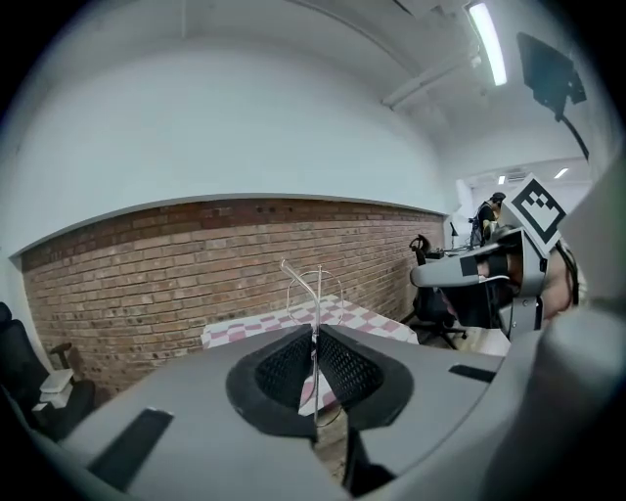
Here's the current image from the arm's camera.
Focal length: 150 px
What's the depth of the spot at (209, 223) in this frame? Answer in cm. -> 68.8
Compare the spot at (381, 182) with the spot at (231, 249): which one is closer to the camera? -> spot at (231, 249)
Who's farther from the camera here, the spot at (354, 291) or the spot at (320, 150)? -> spot at (354, 291)
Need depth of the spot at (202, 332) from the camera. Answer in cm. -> 65.7
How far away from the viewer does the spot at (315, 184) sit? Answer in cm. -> 83.5
